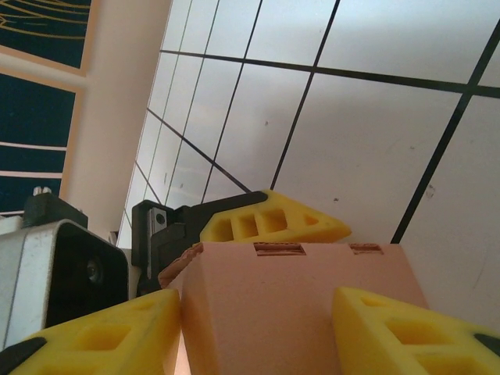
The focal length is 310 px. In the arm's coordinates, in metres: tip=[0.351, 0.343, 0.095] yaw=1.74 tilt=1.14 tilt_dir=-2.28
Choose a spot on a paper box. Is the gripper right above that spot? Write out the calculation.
Paper box: at (289, 312)
Going straight down, the gripper lands at: (256, 304)
Error right in the image ≈ 0.008 m
Error up in the image ≈ -0.002 m
Image right, in the arm's axes = (cos(yaw), sin(yaw)) = (cos(1.74), sin(1.74)) = (-0.168, 0.986)
Image up, in the arm's axes = (-sin(yaw), cos(yaw)) = (-0.986, -0.168)
Move = error right · image right + error up · image up = 0.008 · (-0.168, 0.986) + (-0.002) · (-0.986, -0.168) = (0.001, 0.008) m
Target = tip + move = (0.351, 0.343) + (0.001, 0.008) = (0.352, 0.351) m
Distance to move = √(0.001² + 0.008²) = 0.008 m
Lined up (within 0.02 m)? 0.008 < 0.02, so yes
